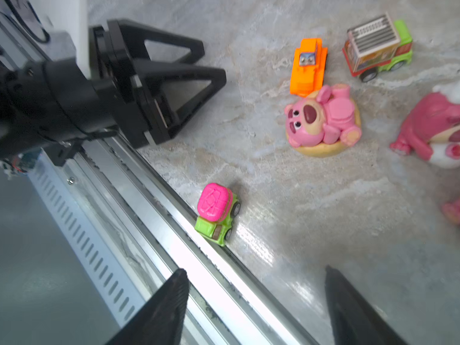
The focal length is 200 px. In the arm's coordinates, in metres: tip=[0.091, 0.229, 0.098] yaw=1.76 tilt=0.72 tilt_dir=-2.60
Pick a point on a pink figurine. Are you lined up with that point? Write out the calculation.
Pink figurine: at (443, 122)
Spot straight below the gripper: (284, 245)
Gap right in the image ≈ 0.103 m
Gap up in the image ≈ 0.076 m
Image right, in the arm's axes = (cos(yaw), sin(yaw)) = (cos(1.76), sin(1.76)) = (-0.188, 0.982)
Image up, in the arm's axes = (-sin(yaw), cos(yaw)) = (-0.982, -0.188)
Move = gap right × image right + gap up × image up = 0.103 × (-0.188, 0.982) + 0.076 × (-0.982, -0.188) = (-0.094, 0.087) m
Target = tip + move = (0.091, 0.229) + (-0.094, 0.087) = (-0.003, 0.316) m
Length of the move = √((-0.094)² + 0.087²) = 0.128 m
Lined up (within 0.02 m)? 0.128 ≥ 0.02, so no
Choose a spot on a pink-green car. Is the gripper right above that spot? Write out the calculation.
Pink-green car: at (219, 204)
Spot straight below the gripper: (284, 245)
Gap right in the image ≈ -0.049 m
Gap up in the image ≈ 0.034 m
Image right, in the arm's axes = (cos(yaw), sin(yaw)) = (cos(1.76), sin(1.76)) = (-0.188, 0.982)
Image up, in the arm's axes = (-sin(yaw), cos(yaw)) = (-0.982, -0.188)
Move = gap right × image right + gap up × image up = -0.049 × (-0.188, 0.982) + 0.034 × (-0.982, -0.188) = (-0.024, -0.055) m
Target = tip + move = (0.091, 0.229) + (-0.024, -0.055) = (0.067, 0.174) m
Length of the move = √((-0.024)² + (-0.055)²) = 0.060 m
Lined up (within 0.02 m)? 0.060 ≥ 0.02, so no
